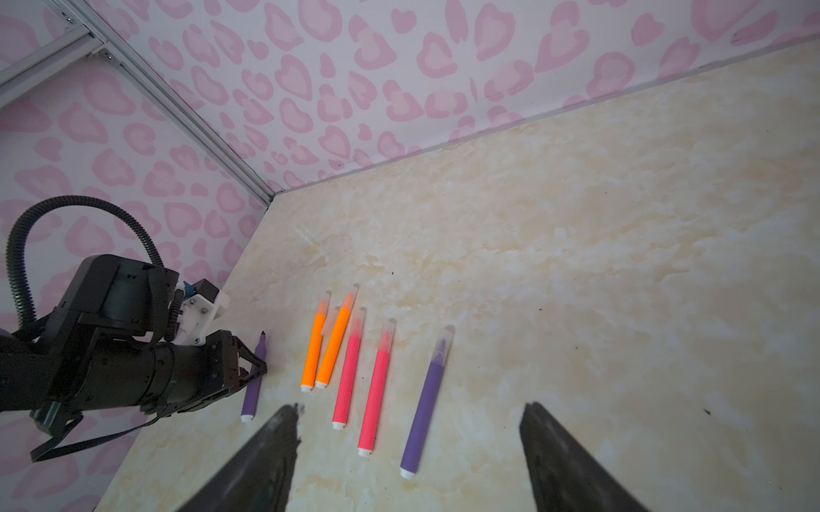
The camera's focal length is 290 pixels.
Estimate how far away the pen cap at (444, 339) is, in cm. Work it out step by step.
True span ≈ 4.1 cm
Edges: (437, 363), (448, 326)
Apparent span = √((448 - 437)² + (363 - 326)²) = 39 px
Depth = focal length × true span / apparent span = 290 × 4.1 / 39 = 30.5 cm
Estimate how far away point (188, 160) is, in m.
0.65
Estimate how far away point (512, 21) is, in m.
0.40
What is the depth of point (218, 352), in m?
0.33
